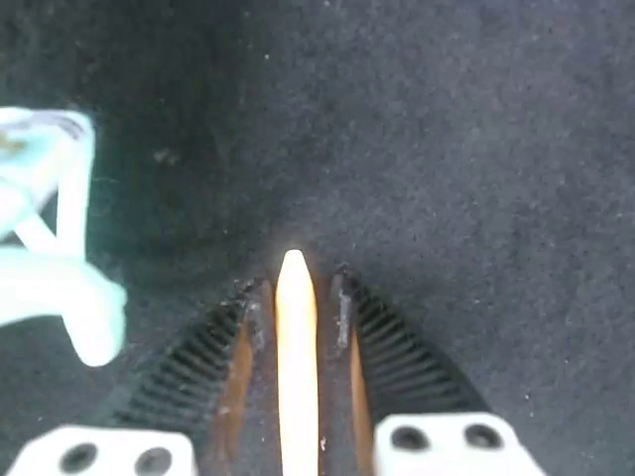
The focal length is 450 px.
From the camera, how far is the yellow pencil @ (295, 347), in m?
0.124 metres
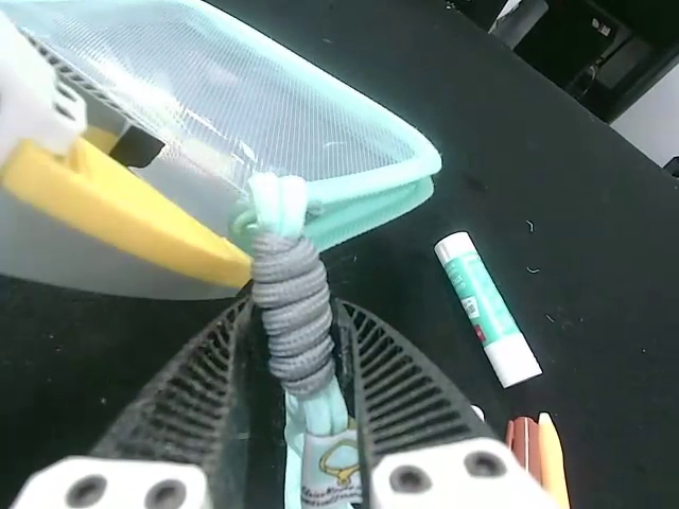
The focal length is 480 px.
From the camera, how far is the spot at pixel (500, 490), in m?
0.073 metres
